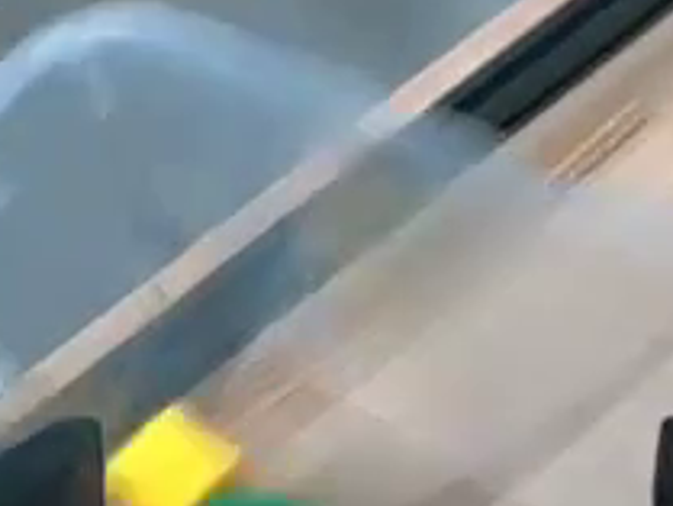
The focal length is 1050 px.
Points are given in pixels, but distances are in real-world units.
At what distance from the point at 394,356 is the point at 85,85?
15.0 cm

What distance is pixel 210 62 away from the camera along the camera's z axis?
0.226m

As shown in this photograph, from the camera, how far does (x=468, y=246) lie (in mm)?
357

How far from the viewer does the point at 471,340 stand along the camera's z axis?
1.119 feet

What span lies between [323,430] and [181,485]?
2.05 inches

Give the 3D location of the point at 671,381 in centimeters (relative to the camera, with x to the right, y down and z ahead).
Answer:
(10.3, 4.0, 32.3)

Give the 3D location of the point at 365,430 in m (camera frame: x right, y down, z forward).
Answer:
(0.009, 0.057, 0.334)

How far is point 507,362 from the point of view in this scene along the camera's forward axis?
335 millimetres

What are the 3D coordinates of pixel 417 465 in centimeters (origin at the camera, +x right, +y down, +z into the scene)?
(2.5, 6.6, 32.5)

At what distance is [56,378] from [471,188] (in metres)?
0.157

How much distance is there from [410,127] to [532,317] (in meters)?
0.081

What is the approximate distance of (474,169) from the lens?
36.9 cm

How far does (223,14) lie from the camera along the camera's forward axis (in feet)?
5.179

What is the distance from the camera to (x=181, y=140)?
0.795ft

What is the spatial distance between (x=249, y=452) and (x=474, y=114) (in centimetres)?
14.3

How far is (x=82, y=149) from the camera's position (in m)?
0.246

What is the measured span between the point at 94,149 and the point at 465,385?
0.484 ft

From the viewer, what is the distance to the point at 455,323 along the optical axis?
1.130ft
